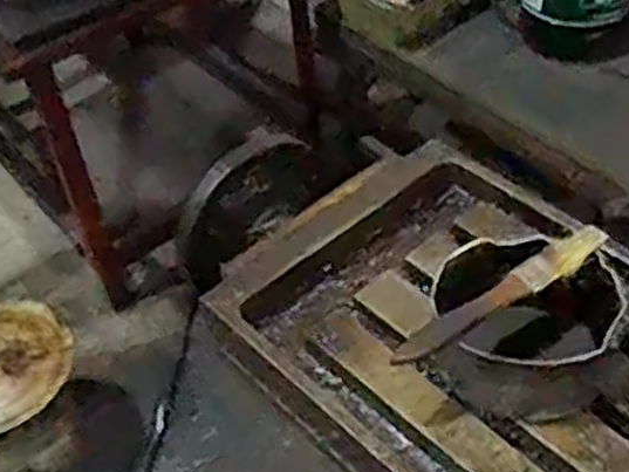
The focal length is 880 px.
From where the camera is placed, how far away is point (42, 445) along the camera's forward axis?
1.49 meters

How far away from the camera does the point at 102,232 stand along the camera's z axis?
177.0 centimetres

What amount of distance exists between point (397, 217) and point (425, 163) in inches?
2.03

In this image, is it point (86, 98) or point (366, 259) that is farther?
point (86, 98)

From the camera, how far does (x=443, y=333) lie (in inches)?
19.96

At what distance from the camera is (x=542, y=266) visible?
20.99 inches

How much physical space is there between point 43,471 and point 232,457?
0.33 meters

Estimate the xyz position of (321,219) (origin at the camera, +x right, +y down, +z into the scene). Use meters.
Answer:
(0.005, -0.012, 0.658)

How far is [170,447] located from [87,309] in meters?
0.40

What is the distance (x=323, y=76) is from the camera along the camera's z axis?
1.82 meters

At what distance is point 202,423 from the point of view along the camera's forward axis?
156.7 cm

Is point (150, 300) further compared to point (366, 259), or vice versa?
point (150, 300)

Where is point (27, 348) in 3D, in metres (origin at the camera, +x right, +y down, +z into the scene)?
(-0.456, 0.179, 1.390)

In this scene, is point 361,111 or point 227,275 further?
point 361,111

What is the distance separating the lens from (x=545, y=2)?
1.45m

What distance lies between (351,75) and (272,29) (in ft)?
2.56

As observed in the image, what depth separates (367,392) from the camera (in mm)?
563

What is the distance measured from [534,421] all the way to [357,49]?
51.28 inches

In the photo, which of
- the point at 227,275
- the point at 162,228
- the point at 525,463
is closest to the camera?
the point at 525,463

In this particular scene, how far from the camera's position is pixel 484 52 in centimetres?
160.6

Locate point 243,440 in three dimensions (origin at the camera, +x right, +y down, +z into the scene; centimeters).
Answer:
(-12.6, 36.0, 154.0)

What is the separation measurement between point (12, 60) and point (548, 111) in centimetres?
93.0

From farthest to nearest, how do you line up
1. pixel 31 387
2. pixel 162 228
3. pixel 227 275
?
pixel 162 228 > pixel 31 387 > pixel 227 275
